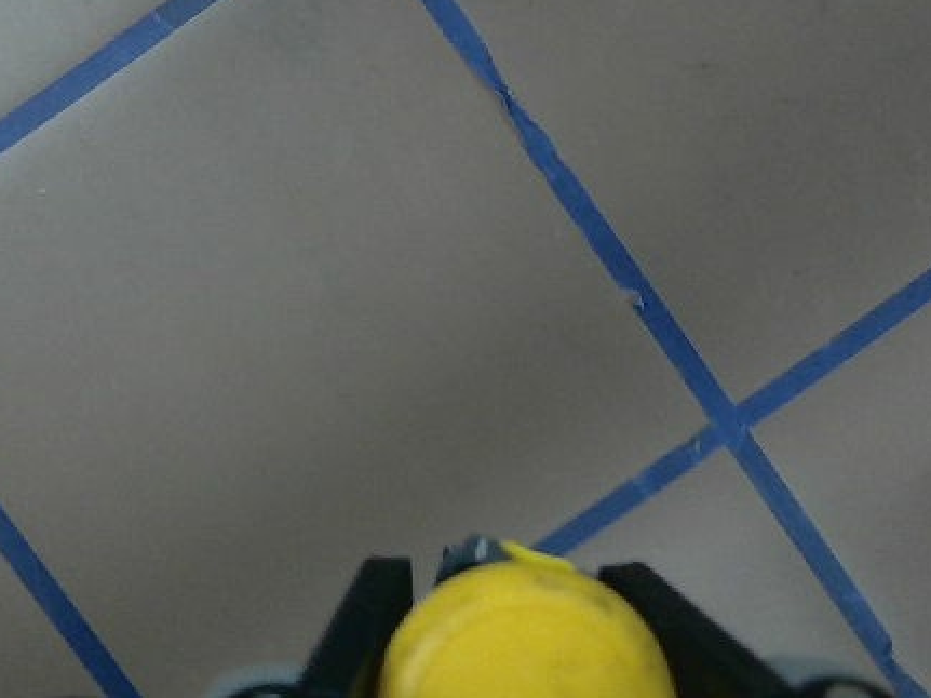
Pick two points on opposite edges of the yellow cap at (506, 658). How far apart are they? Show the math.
Actual size ≈ 3.6 cm
Opposite edges: (387, 658), (664, 658)
Size in pixels = 664 - 387 = 277 px
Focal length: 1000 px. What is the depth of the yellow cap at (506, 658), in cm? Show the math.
Depth = focal length · actual size / size in pixels = 1000 · 3.6 / 277 = 13.0 cm
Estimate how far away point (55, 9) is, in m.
0.358
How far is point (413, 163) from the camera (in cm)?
36.3
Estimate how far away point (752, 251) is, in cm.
36.6
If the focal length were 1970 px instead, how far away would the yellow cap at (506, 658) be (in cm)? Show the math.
Depth = focal length · actual size / size in pixels = 1970 · 3.6 / 277 = 25.6 cm
